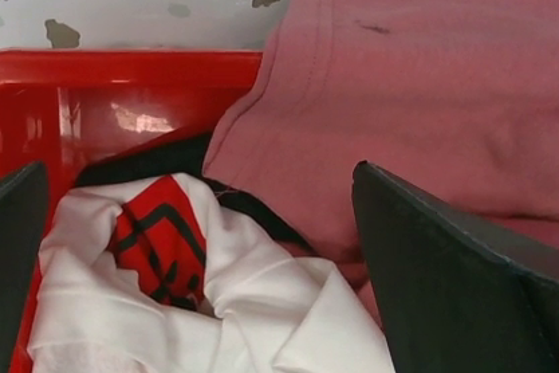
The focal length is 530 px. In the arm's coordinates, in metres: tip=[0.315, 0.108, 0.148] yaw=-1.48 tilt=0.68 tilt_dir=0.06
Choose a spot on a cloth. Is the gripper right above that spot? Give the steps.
Cloth: at (290, 352)
Where the gripper would land: (195, 97)
Gap right in the picture ~ 0.042 m
Gap up in the picture ~ -0.106 m
Picture right, in the arm's axes = (cos(yaw), sin(yaw)) = (cos(-1.48), sin(-1.48)) = (0.091, -0.996)
Picture up, in the arm's axes = (-sin(yaw), cos(yaw)) = (0.996, 0.091)
Move = gap right * picture right + gap up * picture up = 0.042 * (0.091, -0.996) + (-0.106) * (0.996, 0.091) = (-0.102, -0.051) m
New position = tip + move = (0.315, 0.108) + (-0.102, -0.051) = (0.213, 0.057) m
Length of the move = sqrt((-0.102)**2 + (-0.051)**2) = 0.114 m
Lined up (within 0.02 m)? 0.114 >= 0.02, so no
